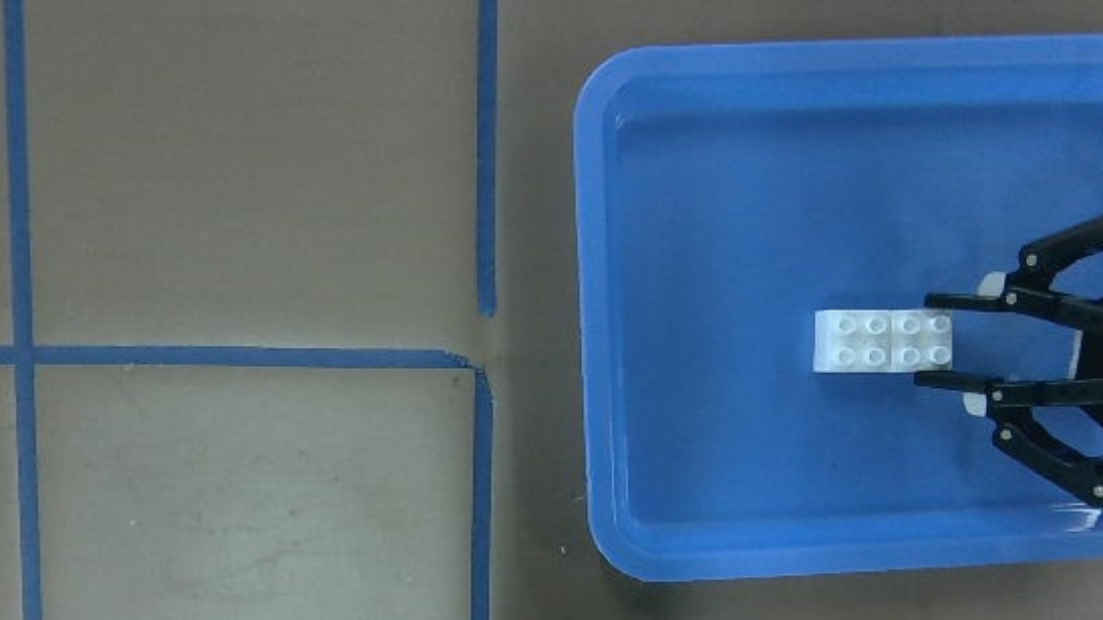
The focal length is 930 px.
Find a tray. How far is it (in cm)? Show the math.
Pixel: (767, 184)
Opposite edges: (858, 41), (875, 568)
Size in the image = sqrt((875 - 858)**2 + (568 - 41)**2) = 527 px
Physical size ~ 26.5 cm
Depth = focal length * physical size / size in the image = 930 * 26.5 / 527 = 46.8 cm
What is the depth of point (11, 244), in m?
0.486
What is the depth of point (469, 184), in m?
0.491
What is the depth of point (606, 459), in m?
0.475
